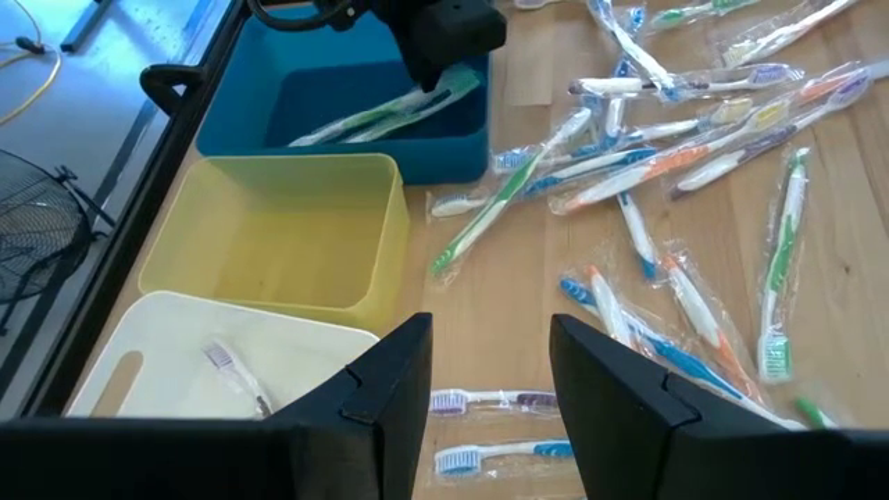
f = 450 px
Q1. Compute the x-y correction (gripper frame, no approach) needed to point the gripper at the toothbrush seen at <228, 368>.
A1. 177 millimetres left / 141 millimetres down

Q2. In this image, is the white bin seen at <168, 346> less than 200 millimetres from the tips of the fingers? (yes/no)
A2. no

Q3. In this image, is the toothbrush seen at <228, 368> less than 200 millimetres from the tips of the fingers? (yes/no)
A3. no

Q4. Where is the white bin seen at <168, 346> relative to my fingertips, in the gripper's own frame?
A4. 209 millimetres left / 113 millimetres down / 177 millimetres forward

